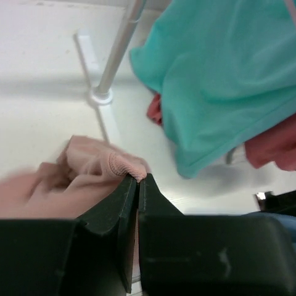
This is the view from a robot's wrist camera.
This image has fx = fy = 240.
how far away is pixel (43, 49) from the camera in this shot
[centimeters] Somewhere near 57 centimeters.
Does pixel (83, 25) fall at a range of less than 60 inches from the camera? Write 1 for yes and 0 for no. 1
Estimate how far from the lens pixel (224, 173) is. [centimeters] 63 centimeters, roughly.
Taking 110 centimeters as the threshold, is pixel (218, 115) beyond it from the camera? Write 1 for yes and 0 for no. 0
